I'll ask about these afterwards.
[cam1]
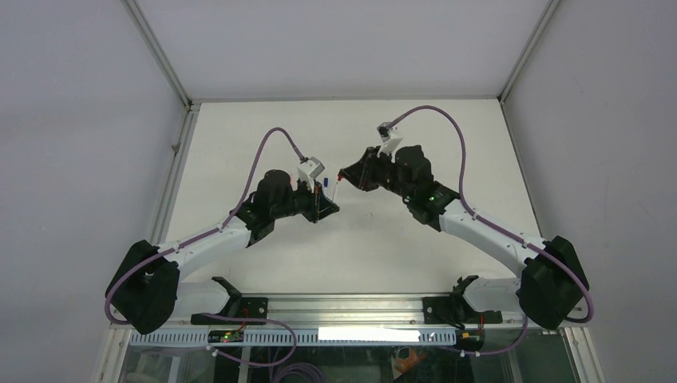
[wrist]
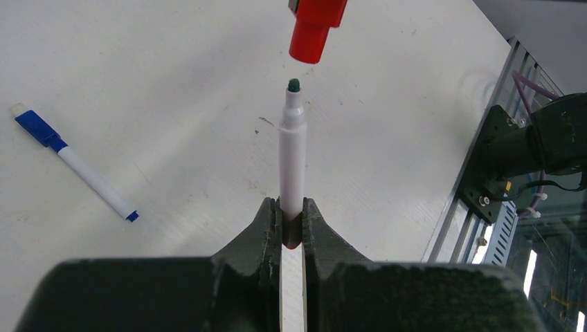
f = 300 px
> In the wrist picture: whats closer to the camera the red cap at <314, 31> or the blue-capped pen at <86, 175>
the red cap
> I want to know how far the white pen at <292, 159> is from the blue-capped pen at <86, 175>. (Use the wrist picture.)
19.3 centimetres
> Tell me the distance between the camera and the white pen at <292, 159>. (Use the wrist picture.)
10.3 centimetres
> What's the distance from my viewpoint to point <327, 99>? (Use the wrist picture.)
34.0 centimetres
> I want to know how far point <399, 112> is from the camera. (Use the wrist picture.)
38.7 centimetres
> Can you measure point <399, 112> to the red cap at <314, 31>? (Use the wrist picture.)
33.8 centimetres
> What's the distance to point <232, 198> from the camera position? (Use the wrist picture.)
26.6 centimetres
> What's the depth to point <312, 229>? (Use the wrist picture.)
10.2 centimetres
